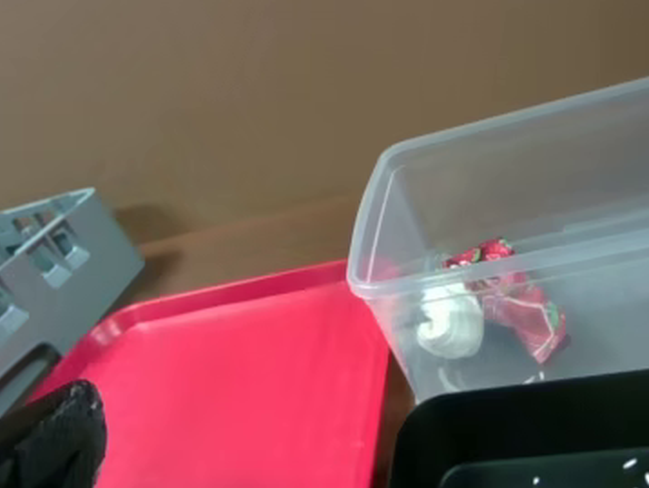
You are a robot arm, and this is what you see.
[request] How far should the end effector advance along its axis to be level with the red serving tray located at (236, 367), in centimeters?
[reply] roughly 26.6 centimeters
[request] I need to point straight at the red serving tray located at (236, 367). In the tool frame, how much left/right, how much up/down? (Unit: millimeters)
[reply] left: 111 millimeters; down: 223 millimeters
